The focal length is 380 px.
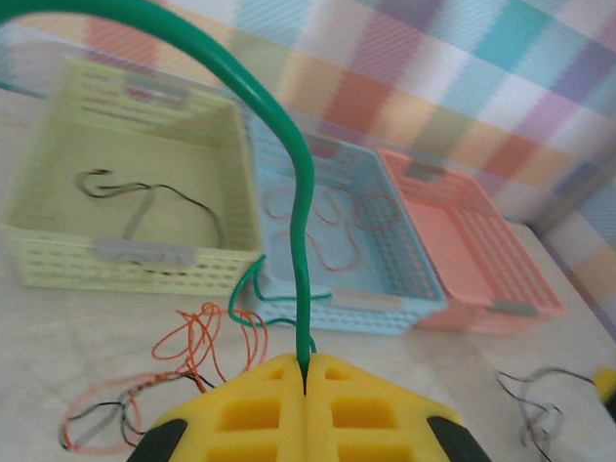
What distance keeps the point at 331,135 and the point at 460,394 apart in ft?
1.417

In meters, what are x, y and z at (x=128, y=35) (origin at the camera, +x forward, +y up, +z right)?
(0.499, 0.258, -0.237)

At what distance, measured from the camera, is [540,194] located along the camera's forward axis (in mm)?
846

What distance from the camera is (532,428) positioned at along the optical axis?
0.453 m

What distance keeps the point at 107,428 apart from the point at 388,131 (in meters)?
0.578

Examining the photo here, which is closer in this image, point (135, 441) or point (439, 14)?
point (135, 441)

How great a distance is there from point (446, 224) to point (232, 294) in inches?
17.98

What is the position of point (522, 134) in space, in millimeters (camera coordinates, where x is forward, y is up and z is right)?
(718, 181, 402)

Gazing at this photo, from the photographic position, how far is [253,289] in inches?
15.33

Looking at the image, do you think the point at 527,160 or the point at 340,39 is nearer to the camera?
the point at 340,39

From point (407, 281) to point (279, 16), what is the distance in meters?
0.388

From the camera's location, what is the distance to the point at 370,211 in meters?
0.583

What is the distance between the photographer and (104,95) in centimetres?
48.4

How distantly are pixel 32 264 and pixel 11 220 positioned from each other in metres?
0.039

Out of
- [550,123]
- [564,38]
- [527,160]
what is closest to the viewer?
[564,38]

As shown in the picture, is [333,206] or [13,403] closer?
[13,403]

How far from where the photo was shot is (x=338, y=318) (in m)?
0.408

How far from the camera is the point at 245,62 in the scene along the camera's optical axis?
0.546 m

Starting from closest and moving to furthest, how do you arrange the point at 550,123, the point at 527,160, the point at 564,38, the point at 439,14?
1. the point at 439,14
2. the point at 564,38
3. the point at 550,123
4. the point at 527,160

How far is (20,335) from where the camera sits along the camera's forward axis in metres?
0.303

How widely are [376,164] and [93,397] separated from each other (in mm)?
468

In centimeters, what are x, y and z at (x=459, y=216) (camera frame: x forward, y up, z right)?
(70.5, 2.7, 27.7)

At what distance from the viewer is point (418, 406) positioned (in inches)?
2.60
